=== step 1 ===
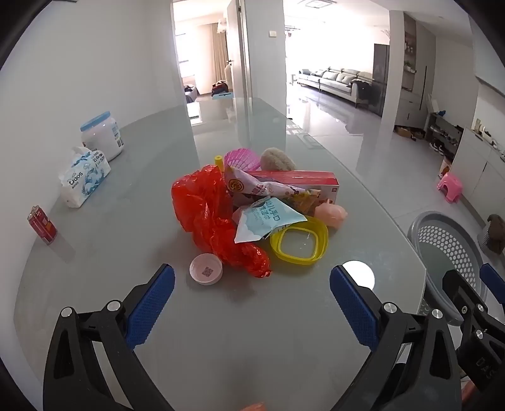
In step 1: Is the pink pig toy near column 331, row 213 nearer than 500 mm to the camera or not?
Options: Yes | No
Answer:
Yes
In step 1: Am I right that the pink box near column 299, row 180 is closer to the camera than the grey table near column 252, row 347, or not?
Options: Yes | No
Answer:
No
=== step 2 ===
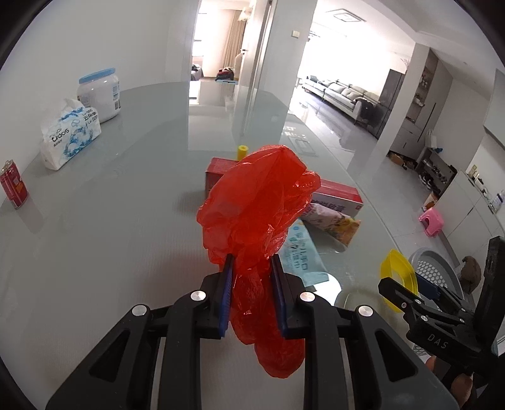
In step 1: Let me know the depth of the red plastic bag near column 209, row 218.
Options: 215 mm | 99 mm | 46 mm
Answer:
215 mm
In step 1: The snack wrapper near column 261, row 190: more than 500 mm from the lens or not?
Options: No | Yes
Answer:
No
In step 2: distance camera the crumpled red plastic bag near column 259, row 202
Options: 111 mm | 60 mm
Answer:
111 mm
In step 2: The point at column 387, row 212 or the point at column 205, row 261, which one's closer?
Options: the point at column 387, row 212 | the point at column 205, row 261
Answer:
the point at column 205, row 261
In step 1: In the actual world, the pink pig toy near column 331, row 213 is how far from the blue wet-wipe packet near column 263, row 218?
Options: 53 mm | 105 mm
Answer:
105 mm
